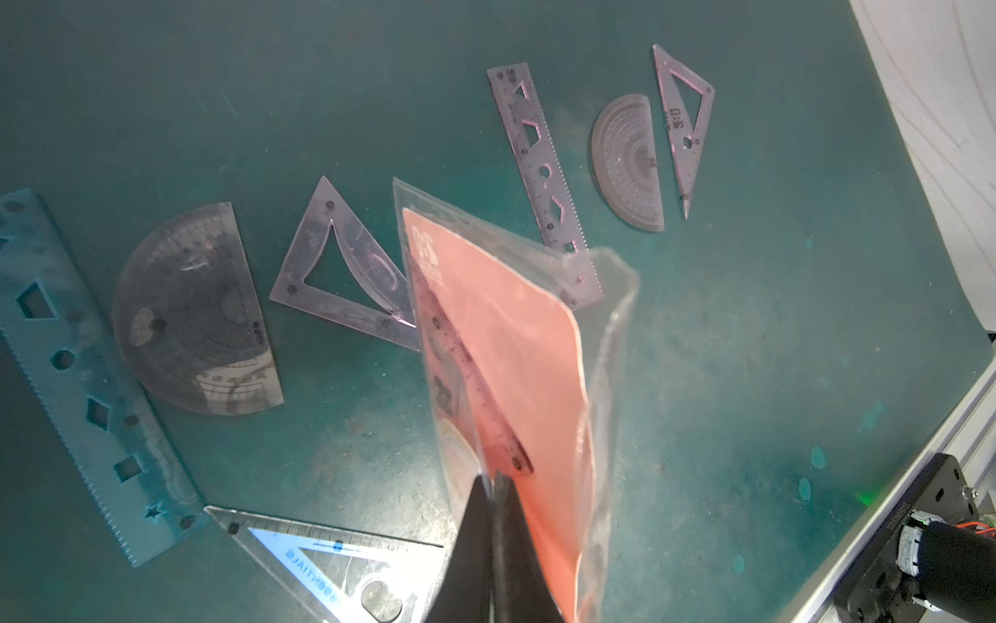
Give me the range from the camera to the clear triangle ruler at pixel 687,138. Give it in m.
0.276m
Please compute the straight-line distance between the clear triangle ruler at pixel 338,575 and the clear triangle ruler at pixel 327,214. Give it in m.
0.171m
